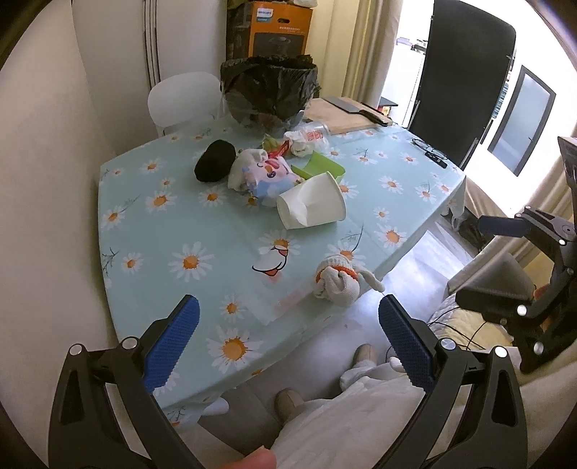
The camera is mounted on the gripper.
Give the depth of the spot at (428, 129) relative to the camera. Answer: Close to 104.3 centimetres.
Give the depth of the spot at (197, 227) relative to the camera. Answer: Close to 33.0 centimetres.
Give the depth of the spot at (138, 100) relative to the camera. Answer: Close to 95.1 centimetres.
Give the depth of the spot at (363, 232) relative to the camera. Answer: Close to 35.6 centimetres.
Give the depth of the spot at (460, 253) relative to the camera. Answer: Close to 129.3 centimetres.
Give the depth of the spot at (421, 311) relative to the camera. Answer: Close to 101.4 centimetres.
